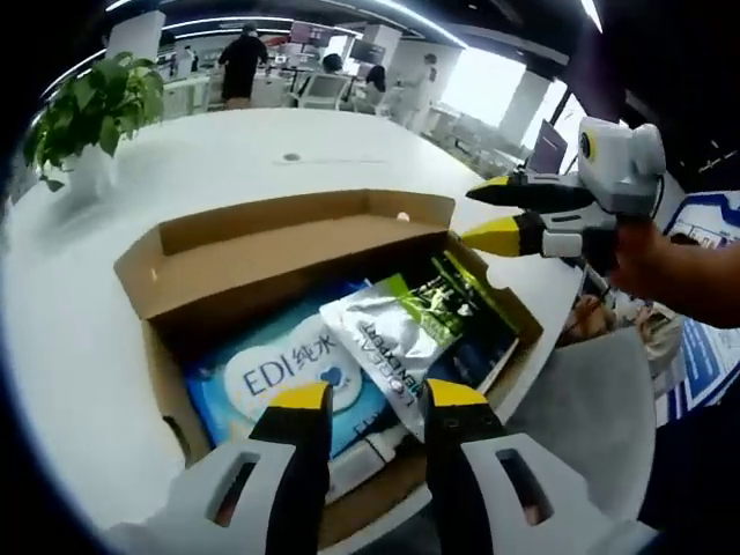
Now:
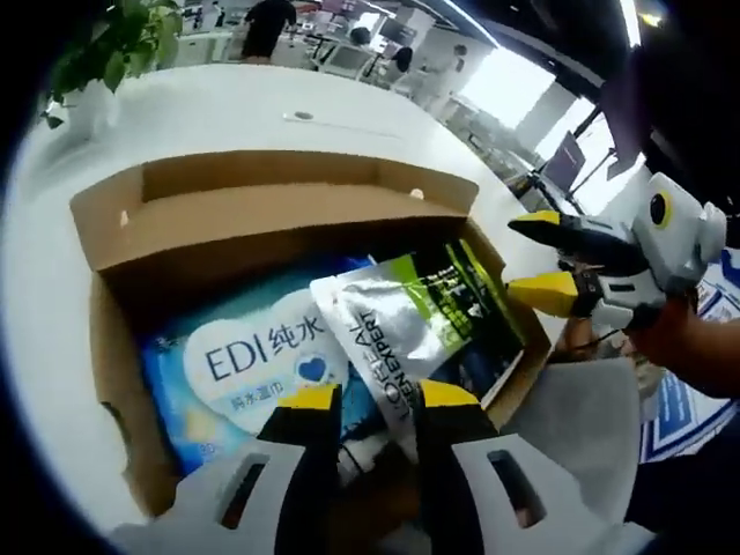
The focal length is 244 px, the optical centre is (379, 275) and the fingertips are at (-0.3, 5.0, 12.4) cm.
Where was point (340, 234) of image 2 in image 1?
[339, 265]
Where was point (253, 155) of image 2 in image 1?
[255, 205]
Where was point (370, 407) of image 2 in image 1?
[382, 402]
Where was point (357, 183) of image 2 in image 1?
[349, 214]
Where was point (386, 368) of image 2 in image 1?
[390, 366]
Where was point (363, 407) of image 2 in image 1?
[377, 403]
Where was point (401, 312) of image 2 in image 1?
[398, 320]
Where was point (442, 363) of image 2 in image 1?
[437, 357]
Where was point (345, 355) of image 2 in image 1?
[356, 362]
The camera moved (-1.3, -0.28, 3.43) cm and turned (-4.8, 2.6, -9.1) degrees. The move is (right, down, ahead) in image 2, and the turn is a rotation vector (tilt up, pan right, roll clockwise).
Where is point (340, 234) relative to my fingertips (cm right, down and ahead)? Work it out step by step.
In image 1: (339, 265)
Lens distortion: small
With the camera's turn undone = (339, 265) rotated by (4.8, -2.6, 9.1) degrees = (331, 237)
Shift in x = 331 − 340 = -9 px, too small to triangulate
Depth ≈ 15.1 cm
Right of the camera = (x − centre x) × depth / focal length = (340 − 379) × 15.1 / 244 = -2.4 cm
Down from the camera = (y − centre y) × depth / focal length = (234 − 275) × 15.1 / 244 = -2.5 cm
Offset = (right, down, depth) − fingertips = (-2.4, -2.5, 15.1) − (-0.3, 5.0, 12.4) = (-2.1, -7.5, 2.7) cm
Between the fingers? no
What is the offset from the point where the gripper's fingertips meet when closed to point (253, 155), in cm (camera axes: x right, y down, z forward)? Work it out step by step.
In image 1: (255, 205)
Lens distortion: too large to triangulate
Depth ≈ 20.6 cm
Right of the camera ≈ -13.0 cm
Down from the camera ≈ -12.4 cm
Offset = (right, down, depth) − fingertips = (-13.0, -12.4, 20.6) − (-0.3, 5.0, 12.4) = (-12.7, -17.4, 8.2) cm
Between the fingers? no
